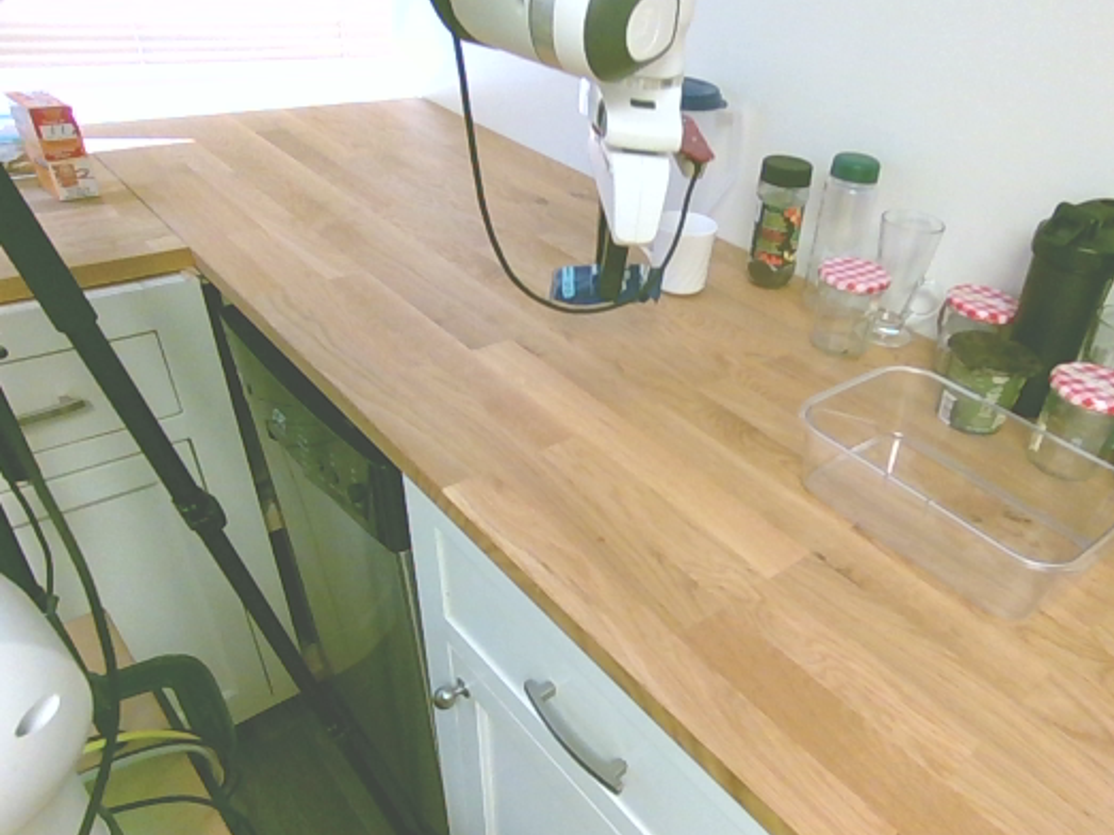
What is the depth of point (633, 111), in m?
0.681
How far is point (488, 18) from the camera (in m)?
0.612
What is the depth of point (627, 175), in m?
0.689
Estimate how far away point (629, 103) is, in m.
0.686
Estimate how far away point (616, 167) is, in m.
0.685
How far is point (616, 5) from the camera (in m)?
0.576
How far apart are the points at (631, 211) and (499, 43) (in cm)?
15.9
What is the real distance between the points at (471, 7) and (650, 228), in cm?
21.1
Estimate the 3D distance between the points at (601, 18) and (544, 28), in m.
0.047
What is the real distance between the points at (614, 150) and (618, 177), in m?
0.023
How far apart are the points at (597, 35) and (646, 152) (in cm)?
11.5
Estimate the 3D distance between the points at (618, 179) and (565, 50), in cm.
11.2
